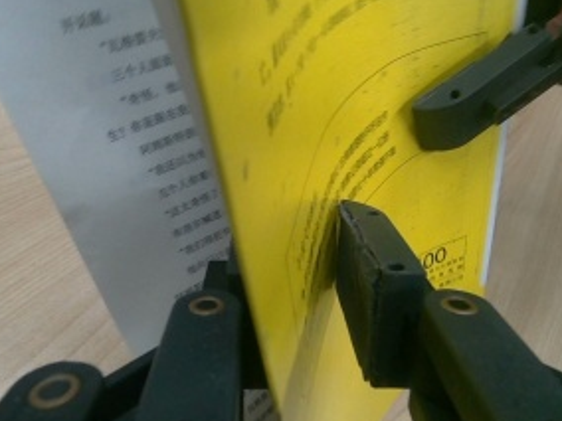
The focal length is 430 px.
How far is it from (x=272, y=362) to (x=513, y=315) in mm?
238

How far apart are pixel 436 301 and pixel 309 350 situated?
33 mm

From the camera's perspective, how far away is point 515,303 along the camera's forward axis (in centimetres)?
27.1

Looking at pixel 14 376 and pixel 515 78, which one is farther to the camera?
pixel 14 376

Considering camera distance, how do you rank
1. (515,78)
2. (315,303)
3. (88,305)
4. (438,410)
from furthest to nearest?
1. (88,305)
2. (515,78)
3. (315,303)
4. (438,410)

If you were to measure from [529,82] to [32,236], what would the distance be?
209mm

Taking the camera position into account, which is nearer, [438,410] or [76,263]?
[438,410]

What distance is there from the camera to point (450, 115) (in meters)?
0.137

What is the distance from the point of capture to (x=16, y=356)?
165mm

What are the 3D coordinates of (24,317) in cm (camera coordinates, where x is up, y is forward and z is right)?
(-4.5, 17.4, -10.8)

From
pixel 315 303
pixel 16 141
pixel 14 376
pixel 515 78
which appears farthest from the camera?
pixel 16 141

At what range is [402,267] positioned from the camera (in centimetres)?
7.6

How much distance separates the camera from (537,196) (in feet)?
1.141

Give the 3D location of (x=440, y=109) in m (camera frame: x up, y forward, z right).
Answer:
(0.031, 0.136, 0.049)

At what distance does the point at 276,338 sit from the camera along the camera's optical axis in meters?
0.079

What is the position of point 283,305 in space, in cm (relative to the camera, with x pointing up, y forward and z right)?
(-1.8, 8.1, 0.0)

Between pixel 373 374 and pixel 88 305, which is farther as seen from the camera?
pixel 88 305

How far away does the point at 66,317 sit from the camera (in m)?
0.180

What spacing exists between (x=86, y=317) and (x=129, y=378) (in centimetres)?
13.4

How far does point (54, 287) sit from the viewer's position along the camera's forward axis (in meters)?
0.186

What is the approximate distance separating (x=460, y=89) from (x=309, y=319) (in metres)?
0.090

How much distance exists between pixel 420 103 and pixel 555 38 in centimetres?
4.4

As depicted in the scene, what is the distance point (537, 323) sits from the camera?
267mm
